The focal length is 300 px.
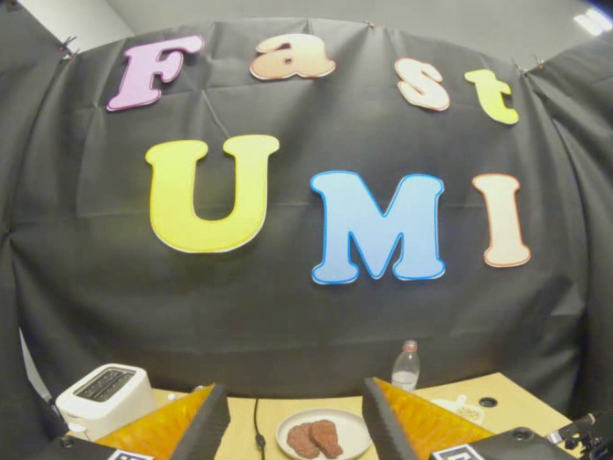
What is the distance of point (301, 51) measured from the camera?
757mm

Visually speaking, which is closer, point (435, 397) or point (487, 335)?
point (435, 397)

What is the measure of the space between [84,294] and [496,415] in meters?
1.16

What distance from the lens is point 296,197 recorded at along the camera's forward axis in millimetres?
704

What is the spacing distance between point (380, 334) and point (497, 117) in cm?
89.7

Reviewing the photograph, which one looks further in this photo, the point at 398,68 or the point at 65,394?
the point at 398,68

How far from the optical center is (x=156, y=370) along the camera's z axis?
2.109ft

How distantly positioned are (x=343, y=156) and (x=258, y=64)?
16.74 inches

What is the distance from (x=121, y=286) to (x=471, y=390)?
1021mm

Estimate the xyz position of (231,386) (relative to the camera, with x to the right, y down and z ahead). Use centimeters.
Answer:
(-19.9, 47.7, 66.4)

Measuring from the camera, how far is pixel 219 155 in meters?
0.69

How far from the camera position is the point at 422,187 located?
28.28 inches

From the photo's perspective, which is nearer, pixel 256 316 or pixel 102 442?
pixel 102 442

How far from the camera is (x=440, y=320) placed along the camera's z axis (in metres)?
0.70

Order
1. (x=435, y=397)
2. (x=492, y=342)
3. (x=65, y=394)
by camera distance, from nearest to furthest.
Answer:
(x=65, y=394) → (x=435, y=397) → (x=492, y=342)

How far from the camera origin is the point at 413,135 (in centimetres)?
73.9

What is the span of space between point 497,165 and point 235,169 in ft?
2.54

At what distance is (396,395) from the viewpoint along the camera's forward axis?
11.4 centimetres

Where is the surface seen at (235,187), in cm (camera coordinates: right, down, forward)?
(-17.2, -12.1, 69.0)

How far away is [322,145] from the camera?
71.7 centimetres

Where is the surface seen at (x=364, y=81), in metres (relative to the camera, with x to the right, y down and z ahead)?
(0.174, -0.498, 0.746)

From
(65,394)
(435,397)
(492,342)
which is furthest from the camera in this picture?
(492,342)

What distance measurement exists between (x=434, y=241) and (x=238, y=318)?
549mm
